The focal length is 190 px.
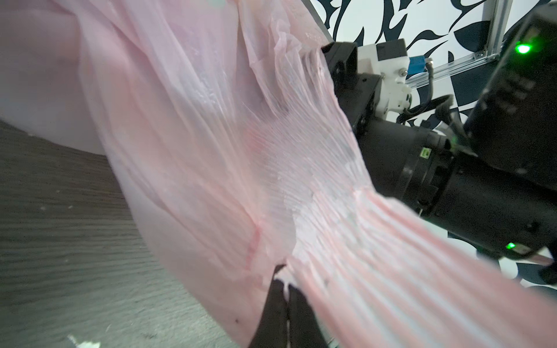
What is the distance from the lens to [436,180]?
12.0cm

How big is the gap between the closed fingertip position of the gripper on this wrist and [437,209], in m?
0.103

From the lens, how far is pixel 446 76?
0.783 meters

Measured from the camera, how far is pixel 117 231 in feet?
0.459

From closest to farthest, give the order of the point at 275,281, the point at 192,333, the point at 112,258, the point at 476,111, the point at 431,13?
the point at 275,281 < the point at 476,111 < the point at 112,258 < the point at 192,333 < the point at 431,13

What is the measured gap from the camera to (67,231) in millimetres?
121

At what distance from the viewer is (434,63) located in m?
0.775

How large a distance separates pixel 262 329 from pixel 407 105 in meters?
0.187

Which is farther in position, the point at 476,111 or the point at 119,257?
the point at 119,257

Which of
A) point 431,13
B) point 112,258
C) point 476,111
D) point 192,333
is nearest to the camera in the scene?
point 476,111

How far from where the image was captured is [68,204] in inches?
4.86

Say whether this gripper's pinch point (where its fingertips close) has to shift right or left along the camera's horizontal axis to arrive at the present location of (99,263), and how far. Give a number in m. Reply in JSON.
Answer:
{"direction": "left", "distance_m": 0.123}

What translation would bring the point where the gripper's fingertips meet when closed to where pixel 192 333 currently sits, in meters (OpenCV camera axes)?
(-0.078, 0.083, 0.072)

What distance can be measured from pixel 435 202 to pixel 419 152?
0.031 meters

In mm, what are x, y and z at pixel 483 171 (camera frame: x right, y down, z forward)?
(116, 2, 112)

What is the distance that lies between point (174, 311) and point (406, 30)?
89.4 cm

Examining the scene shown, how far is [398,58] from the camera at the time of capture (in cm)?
17.0

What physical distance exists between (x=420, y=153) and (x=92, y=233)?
220mm

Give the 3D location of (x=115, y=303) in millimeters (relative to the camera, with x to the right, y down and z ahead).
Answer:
(-114, 87, 133)

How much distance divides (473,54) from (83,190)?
111.7cm

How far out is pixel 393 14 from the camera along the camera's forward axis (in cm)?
60.5

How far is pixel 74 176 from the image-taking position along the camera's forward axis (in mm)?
127

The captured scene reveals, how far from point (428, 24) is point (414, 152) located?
77.7 centimetres

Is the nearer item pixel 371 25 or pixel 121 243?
pixel 121 243

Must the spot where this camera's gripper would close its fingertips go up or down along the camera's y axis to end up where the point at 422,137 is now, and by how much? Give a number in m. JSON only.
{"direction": "up", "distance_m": 0.069}

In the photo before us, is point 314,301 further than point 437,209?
No

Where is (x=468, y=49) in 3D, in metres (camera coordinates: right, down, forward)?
(0.689, -0.411, 0.716)
